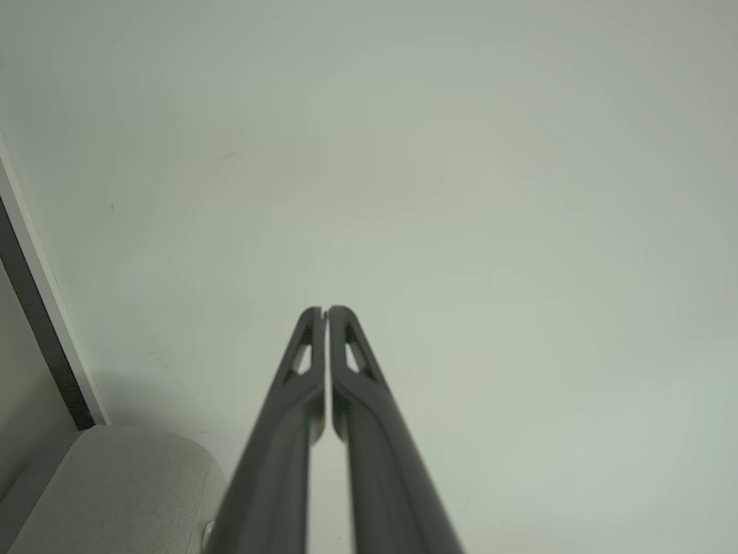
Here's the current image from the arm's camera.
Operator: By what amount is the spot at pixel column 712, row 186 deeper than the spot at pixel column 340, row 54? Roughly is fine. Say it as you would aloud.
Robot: thirteen centimetres
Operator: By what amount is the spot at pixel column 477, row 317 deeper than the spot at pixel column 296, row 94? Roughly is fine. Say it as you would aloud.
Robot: twenty centimetres
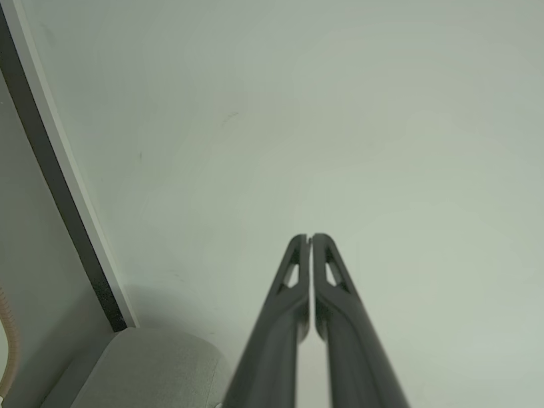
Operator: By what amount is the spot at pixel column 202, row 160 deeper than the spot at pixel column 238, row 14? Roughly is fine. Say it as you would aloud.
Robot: twelve centimetres
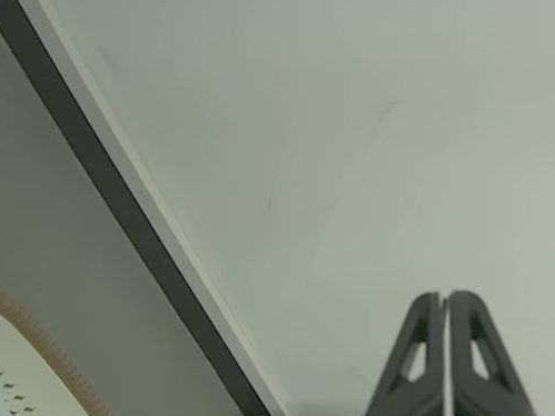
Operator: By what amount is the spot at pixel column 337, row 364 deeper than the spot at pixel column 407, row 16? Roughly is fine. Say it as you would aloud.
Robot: twenty-four centimetres
